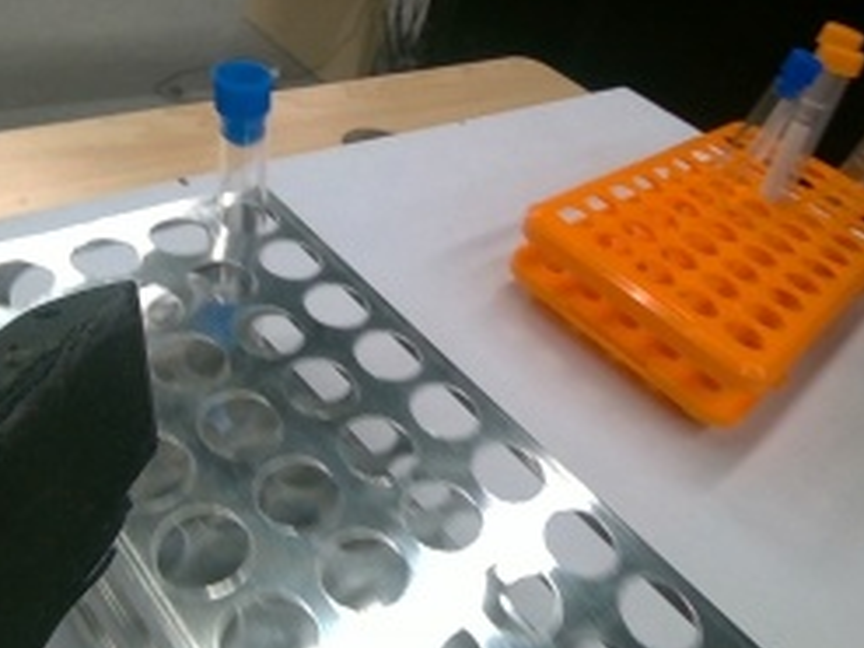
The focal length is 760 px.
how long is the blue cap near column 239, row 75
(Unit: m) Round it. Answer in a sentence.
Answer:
The estimate for the length of the blue cap near column 239, row 75 is 0.02 m.
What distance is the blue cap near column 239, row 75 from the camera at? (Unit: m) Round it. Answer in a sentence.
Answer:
From where the picture was taken, the blue cap near column 239, row 75 is about 0.21 m away.
